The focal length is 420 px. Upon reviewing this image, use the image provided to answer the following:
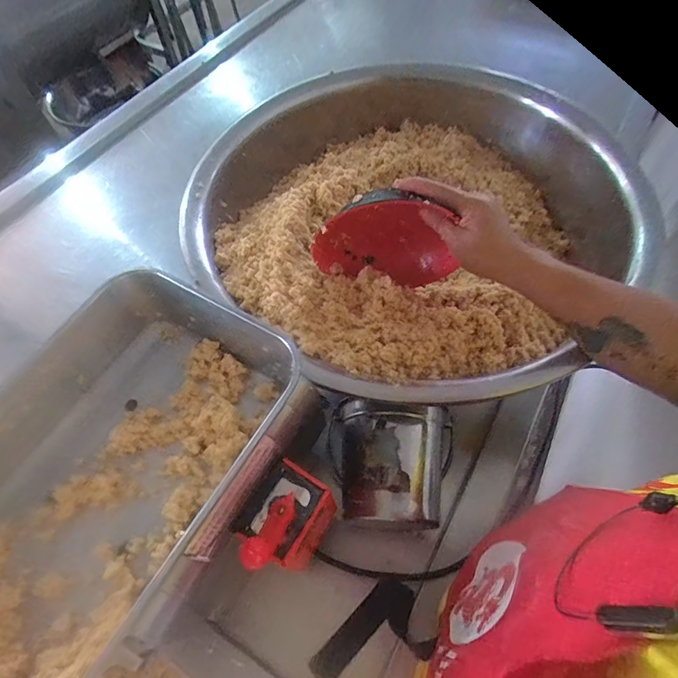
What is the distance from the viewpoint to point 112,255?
0.762m

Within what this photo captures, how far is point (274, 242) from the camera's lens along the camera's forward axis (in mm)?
533

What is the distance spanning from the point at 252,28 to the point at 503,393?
1335 millimetres

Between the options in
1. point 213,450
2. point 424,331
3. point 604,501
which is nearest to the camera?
point 604,501

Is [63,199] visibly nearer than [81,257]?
No

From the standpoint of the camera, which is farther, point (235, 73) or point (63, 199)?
point (235, 73)

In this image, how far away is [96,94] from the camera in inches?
89.29

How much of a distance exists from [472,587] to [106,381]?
0.371 metres

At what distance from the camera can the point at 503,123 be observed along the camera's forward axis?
29.47 inches

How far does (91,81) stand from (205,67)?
61.87 inches

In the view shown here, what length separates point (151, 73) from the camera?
93.13 inches

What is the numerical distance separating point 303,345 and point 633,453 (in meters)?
0.783

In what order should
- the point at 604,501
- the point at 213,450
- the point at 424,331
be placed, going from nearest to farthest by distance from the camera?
the point at 604,501
the point at 213,450
the point at 424,331

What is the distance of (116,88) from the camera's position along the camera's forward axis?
2.315 metres

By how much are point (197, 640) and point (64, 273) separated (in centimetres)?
64.4

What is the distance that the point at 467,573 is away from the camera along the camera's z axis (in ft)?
1.272

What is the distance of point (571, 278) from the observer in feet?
1.370

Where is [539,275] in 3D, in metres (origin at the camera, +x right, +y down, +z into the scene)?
(0.198, -0.063, 0.420)

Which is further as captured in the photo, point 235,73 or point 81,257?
point 235,73

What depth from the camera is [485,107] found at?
2.353ft

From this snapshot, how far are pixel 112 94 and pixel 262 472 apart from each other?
2.680 meters

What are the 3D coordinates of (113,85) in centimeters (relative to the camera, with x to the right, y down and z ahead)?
(-121.7, -137.1, 229.0)

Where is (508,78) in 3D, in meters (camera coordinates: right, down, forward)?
(0.284, -0.439, 0.713)
